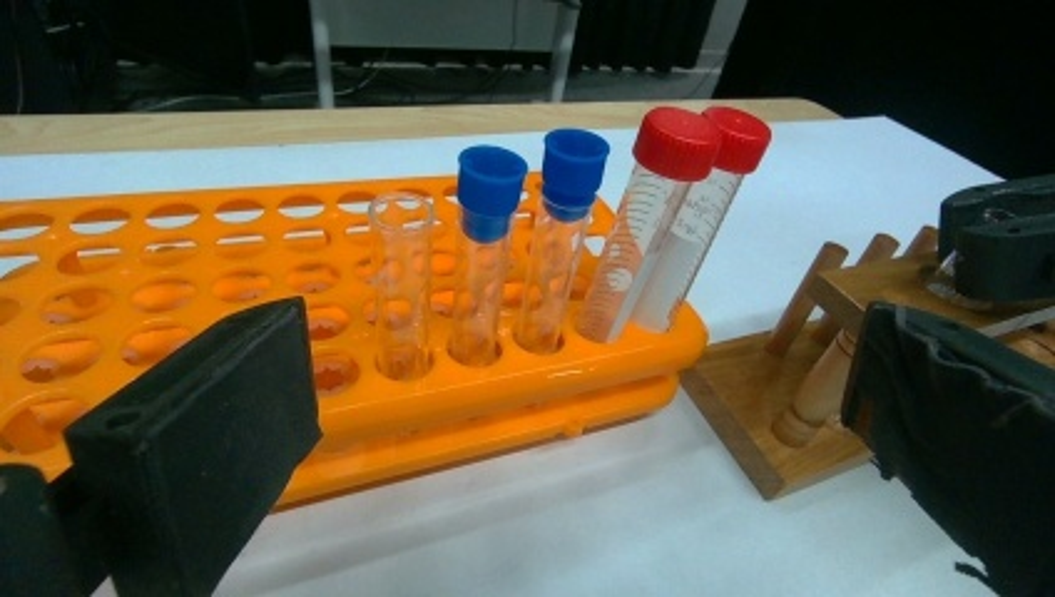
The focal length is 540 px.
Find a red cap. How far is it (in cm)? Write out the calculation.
Location: (680, 138)
Endpoints: (639, 130), (712, 156)
Apparent span = √((712 - 639)² + (156 - 130)²) = 77 px
Actual span ≈ 1.9 cm
Distance = focal length × actual span / apparent span = 540 × 1.9 / 77 = 13.3 cm
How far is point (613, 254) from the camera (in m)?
0.163
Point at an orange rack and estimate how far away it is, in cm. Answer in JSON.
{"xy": [130, 267], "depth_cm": 17.6}
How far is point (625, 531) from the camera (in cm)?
18.6
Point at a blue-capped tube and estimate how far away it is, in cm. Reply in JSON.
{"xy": [576, 150], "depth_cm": 13.5}
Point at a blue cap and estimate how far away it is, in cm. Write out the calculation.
Location: (493, 167)
Endpoints: (492, 148), (492, 240)
Apparent span = 240 - 148 = 92 px
Actual span ≈ 2.2 cm
Distance = focal length × actual span / apparent span = 540 × 2.2 / 92 = 12.9 cm
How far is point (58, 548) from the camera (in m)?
0.047
